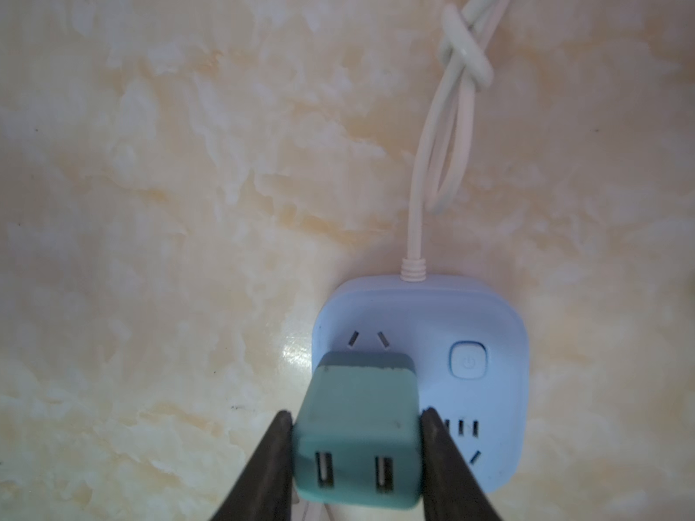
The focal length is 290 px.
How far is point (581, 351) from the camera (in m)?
0.15
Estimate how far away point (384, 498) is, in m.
0.08
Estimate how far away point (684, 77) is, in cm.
12.6
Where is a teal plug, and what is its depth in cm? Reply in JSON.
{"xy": [357, 442], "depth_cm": 8.3}
